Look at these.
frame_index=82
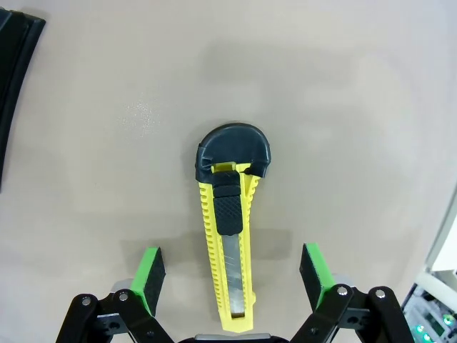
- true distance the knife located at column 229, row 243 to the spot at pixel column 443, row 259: 69 centimeters.
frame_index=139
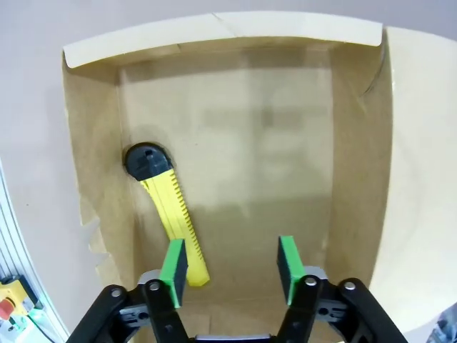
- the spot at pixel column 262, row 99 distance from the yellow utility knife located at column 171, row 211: 12 centimeters.
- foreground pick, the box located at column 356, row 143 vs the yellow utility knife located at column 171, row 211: The box.
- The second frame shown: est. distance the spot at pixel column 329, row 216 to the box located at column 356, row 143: 8 centimeters.
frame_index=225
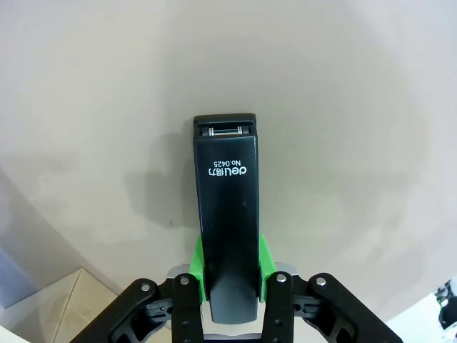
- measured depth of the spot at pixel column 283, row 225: 18 centimeters.
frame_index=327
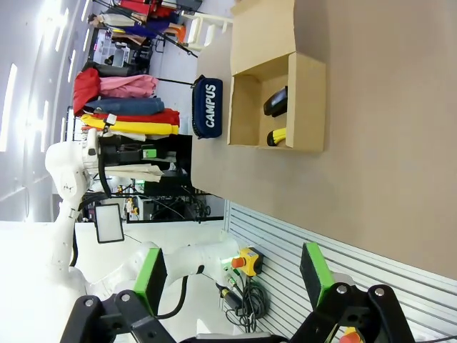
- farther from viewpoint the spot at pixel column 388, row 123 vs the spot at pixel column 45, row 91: The spot at pixel column 45, row 91.
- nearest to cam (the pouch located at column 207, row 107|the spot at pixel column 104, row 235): The pouch located at column 207, row 107.
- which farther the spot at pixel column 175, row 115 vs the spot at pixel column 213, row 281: The spot at pixel column 175, row 115.
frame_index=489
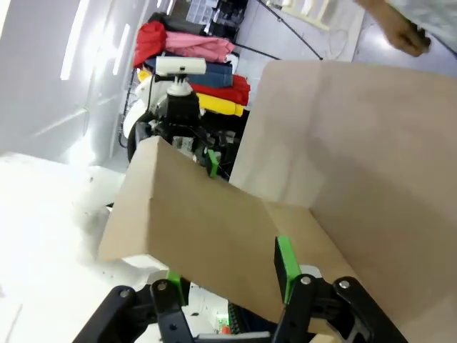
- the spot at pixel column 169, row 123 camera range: 40 centimeters.
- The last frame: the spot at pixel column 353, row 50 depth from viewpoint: 159 centimeters.
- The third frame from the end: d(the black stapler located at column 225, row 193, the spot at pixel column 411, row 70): 14 centimeters.
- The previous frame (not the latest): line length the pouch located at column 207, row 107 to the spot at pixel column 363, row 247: 64 centimeters.
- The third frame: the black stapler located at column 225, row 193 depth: 11 centimeters.
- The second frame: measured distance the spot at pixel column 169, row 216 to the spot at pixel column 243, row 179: 7 centimeters.
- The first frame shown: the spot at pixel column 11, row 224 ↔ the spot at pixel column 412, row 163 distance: 29 centimeters.
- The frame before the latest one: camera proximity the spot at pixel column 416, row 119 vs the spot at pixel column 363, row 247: The spot at pixel column 416, row 119.
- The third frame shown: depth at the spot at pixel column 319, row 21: 11 centimeters.
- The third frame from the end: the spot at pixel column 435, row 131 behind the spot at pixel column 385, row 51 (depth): 3 centimeters.
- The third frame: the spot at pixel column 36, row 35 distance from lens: 10 centimeters.
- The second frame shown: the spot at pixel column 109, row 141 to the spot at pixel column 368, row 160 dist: 18 centimeters.
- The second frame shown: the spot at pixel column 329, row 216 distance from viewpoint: 23 centimeters.
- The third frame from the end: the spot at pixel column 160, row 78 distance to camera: 12 centimeters.
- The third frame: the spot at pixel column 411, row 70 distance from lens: 13 centimeters.
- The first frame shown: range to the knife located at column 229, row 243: 14 centimeters.
